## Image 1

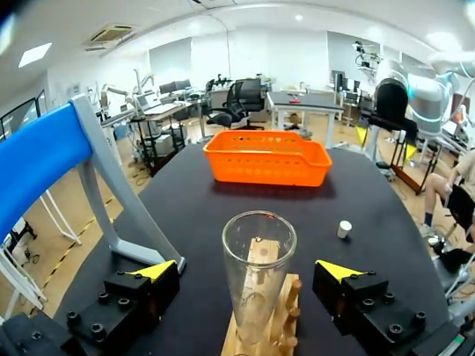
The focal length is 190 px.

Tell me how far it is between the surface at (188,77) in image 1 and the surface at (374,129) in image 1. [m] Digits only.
5.03
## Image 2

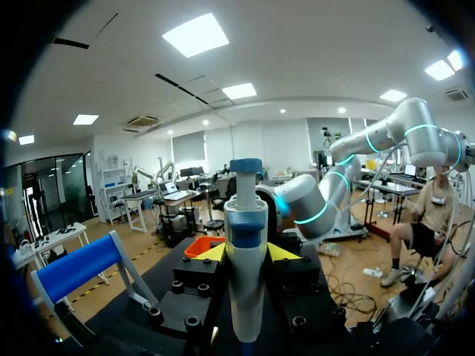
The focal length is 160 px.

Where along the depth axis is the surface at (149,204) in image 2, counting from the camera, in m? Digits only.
4.37
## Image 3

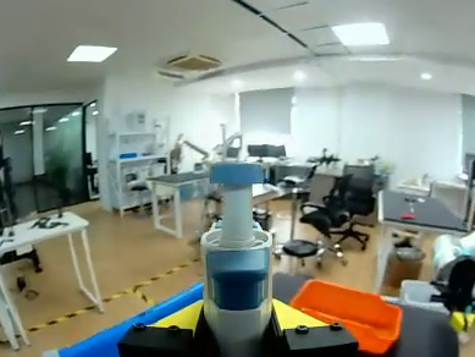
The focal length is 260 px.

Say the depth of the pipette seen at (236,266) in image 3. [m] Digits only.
0.09
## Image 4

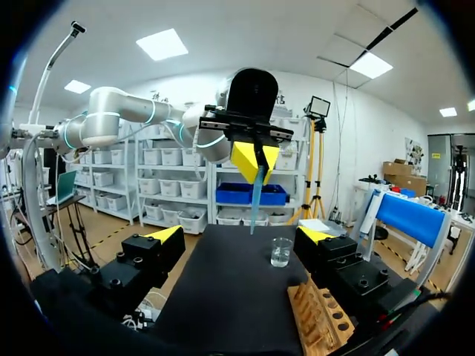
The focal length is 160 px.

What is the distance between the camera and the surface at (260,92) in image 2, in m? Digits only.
2.96
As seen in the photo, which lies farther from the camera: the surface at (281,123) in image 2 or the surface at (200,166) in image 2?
surface at (200,166) in image 2
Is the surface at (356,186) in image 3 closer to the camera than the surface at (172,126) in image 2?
Yes
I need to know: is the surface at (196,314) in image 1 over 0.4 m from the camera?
No
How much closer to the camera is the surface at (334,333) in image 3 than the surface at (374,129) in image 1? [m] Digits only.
1.71
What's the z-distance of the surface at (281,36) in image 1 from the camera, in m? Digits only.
3.78
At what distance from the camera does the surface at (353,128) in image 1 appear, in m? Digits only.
3.52
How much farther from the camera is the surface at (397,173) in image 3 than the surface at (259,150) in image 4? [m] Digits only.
4.20
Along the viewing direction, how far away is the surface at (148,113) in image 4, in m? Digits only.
0.49
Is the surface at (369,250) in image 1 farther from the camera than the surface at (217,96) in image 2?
No
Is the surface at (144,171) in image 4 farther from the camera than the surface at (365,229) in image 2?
Yes
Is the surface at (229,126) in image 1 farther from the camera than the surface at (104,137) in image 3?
No
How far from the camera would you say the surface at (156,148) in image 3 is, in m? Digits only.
5.00
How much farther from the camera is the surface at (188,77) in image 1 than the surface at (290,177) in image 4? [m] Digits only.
2.53
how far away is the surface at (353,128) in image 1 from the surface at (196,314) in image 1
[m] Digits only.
4.45
